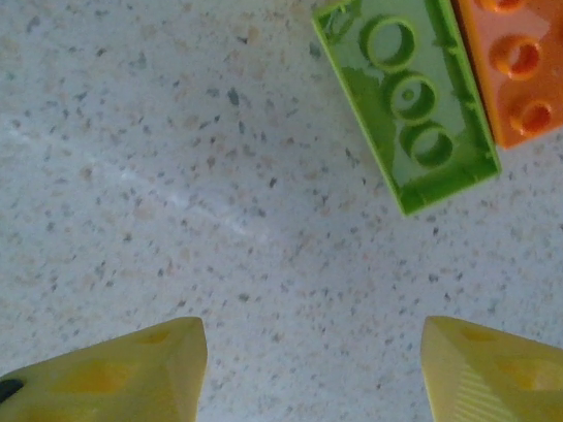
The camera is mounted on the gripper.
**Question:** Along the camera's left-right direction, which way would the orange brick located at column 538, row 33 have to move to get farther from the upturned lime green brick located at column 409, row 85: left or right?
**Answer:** Right.

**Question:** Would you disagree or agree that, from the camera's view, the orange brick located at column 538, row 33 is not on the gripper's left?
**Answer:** Agree.

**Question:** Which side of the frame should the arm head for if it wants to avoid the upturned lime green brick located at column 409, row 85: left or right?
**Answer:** Left.

